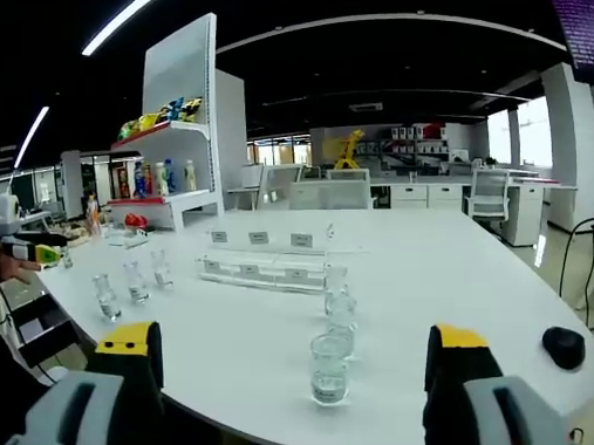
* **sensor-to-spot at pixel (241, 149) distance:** 374.8 centimetres.
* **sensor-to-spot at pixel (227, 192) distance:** 313.0 centimetres.
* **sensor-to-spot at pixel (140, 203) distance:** 114.4 centimetres.
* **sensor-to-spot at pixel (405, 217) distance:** 106.0 centimetres.
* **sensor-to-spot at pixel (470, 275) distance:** 47.1 centimetres.
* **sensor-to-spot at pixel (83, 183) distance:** 570.1 centimetres.
